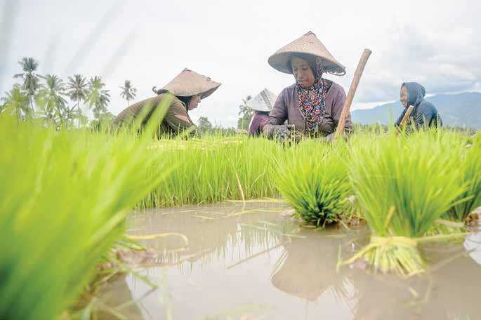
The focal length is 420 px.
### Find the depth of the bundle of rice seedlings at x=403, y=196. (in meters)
Around 0.98m.

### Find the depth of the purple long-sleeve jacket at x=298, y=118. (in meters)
Around 2.38m.

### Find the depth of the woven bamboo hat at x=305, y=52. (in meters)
Around 2.13m.

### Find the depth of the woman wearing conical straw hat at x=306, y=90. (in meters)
Around 2.35m.

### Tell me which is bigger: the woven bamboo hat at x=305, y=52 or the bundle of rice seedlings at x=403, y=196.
The woven bamboo hat.

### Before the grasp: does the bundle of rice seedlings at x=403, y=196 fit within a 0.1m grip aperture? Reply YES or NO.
NO.

